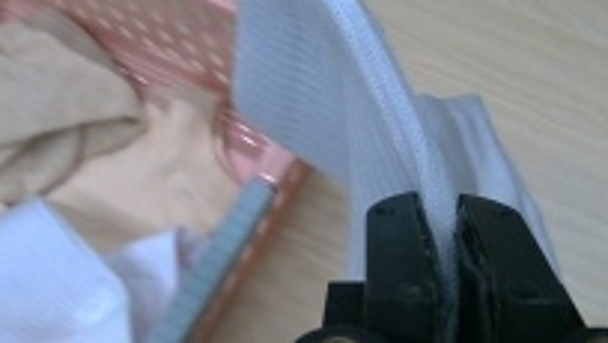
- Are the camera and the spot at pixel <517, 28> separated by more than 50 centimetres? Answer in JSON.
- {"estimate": false}
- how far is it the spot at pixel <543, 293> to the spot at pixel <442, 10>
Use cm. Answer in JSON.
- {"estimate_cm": 32.2}
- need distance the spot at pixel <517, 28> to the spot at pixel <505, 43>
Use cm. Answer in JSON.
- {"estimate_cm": 1.3}
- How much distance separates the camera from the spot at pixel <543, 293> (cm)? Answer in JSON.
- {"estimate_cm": 7.3}
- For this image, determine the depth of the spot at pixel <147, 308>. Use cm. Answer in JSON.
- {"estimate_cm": 28.1}
